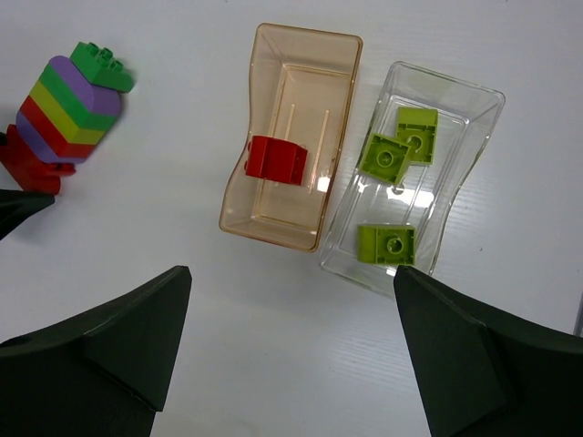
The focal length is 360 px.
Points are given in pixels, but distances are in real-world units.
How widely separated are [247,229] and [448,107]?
0.654 ft

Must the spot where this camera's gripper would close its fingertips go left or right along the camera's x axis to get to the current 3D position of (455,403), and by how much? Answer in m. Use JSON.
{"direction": "right", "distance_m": 0.044}

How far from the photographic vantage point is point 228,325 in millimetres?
356

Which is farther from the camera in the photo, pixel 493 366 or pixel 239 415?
pixel 239 415

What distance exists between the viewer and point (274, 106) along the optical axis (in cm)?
33.2

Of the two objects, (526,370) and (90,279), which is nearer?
(526,370)

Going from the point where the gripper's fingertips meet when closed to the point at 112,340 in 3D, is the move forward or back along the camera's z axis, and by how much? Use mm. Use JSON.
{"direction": "back", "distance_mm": 64}

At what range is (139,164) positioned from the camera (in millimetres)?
362

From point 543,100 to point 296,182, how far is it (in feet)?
0.696

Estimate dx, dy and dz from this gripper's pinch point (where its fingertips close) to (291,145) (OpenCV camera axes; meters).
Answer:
(-0.003, -0.082, 0.128)

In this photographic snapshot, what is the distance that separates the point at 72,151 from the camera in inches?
13.58

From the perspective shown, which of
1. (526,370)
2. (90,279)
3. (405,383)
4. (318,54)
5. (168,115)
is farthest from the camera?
(90,279)

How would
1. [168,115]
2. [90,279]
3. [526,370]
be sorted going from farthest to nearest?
[90,279] > [168,115] > [526,370]

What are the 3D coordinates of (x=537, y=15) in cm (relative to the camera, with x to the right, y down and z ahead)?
(19.3, -16.8, 28.6)

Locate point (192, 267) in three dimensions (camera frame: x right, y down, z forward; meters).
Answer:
(-0.106, 0.044, 0.359)

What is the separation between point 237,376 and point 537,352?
0.339 meters

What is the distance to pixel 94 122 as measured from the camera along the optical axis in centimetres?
33.4

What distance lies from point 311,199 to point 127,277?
0.691 ft

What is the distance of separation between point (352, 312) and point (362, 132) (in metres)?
0.164

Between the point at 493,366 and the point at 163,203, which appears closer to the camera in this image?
the point at 493,366

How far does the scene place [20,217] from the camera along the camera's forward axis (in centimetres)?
34.1

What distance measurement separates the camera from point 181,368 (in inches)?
14.53

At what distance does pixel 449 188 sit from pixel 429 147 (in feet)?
0.143

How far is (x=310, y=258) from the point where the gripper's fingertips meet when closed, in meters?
0.188

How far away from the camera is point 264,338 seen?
0.350 meters

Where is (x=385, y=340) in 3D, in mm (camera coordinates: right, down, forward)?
(80, 108, 328)

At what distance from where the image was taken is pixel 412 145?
11.58 inches
